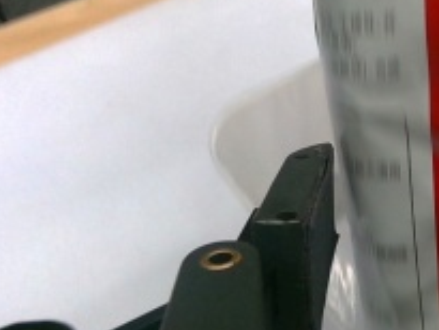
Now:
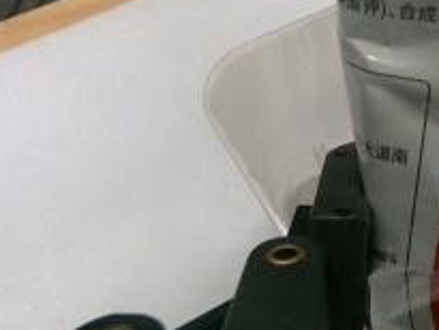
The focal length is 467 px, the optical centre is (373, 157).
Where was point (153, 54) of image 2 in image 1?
[126, 82]
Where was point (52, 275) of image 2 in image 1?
[50, 302]
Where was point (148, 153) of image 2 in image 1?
[132, 180]
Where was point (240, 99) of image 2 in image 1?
[238, 142]
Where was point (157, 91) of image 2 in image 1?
[134, 119]
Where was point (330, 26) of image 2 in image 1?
[313, 75]
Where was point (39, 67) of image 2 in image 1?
[9, 96]
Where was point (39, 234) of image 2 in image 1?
[31, 264]
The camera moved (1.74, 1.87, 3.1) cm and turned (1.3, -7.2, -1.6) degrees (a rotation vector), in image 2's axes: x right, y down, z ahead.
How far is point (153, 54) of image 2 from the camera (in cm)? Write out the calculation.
Match in image 1: (126, 82)
Lens distortion: small
Without the rotation = (126, 82) rotated by (-1.3, 7.2, 1.6) degrees = (199, 91)
Parallax in x = 199 - 153 = 46 px
Pixels from centre = 199 - 373 = -174 px
Depth = (focal length × move right - pixels from centre × move ahead) / parallax = (467 × 1.74 - (-174) × 3.1) / 46 = (812.58 - (-539.4)) / 46 = 1351.98 / 46 = 29.4 cm
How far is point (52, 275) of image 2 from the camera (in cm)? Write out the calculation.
Match in image 1: (50, 302)
Lens distortion: small
Without the rotation = (50, 302) rotated by (-1.3, 7.2, 1.6) degrees = (125, 295)
Parallax in x = 125 - 52 = 73 px
Pixels from centre = 125 - 373 = -248 px
Depth = (focal length × move right - pixels from centre × move ahead) / parallax = (467 × 1.74 - (-248) × 3.1) / 73 = (812.58 - (-768.8)) / 73 = 1581.38 / 73 = 21.7 cm
